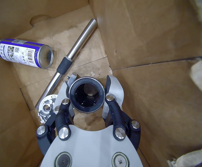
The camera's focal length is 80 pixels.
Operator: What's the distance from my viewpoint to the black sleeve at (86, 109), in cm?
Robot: 11.0 cm
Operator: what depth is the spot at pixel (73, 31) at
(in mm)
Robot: 157 mm
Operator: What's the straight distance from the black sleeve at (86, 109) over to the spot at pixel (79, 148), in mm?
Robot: 59 mm
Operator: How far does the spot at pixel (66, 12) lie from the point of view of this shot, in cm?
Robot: 14.7 cm
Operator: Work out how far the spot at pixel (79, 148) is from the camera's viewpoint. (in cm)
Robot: 5.1 cm
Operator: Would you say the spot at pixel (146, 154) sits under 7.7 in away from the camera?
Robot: yep
